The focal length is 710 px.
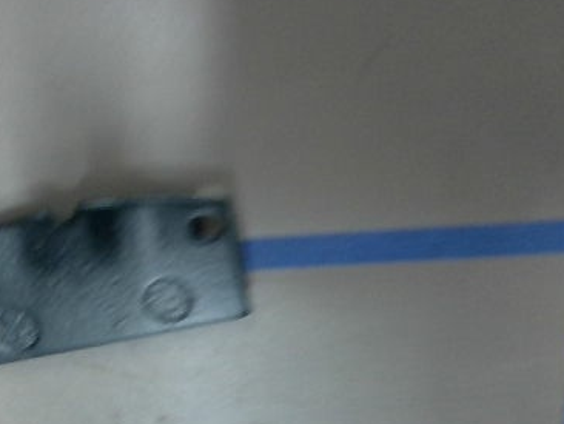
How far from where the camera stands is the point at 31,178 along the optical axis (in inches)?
8.31

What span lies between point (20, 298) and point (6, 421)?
0.05 m

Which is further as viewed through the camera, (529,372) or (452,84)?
(529,372)

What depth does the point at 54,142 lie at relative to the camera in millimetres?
208

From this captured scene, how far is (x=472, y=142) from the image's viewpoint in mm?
220

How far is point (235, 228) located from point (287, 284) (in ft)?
0.09

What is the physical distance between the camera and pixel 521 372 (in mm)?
245

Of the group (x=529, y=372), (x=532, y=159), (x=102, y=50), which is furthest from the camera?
(x=529, y=372)

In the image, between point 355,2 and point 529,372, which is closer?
point 355,2

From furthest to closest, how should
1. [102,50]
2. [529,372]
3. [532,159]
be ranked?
[529,372] → [532,159] → [102,50]

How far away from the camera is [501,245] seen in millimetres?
230

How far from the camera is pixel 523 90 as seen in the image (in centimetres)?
21.6

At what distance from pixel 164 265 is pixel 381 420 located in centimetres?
9.5

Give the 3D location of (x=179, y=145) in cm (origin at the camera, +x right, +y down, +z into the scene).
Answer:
(-3.0, -2.0, 21.3)

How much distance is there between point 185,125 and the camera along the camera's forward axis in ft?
0.69

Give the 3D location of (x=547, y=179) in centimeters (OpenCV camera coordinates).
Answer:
(7.9, -0.9, 22.5)

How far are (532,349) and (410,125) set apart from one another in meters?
0.09

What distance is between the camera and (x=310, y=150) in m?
0.22

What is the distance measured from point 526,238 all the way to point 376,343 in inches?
2.24

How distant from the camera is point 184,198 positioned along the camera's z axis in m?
0.21

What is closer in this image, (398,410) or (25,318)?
(25,318)

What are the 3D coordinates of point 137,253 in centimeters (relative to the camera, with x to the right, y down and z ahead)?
(-4.4, 1.2, 21.3)

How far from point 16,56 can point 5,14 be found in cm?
1.1
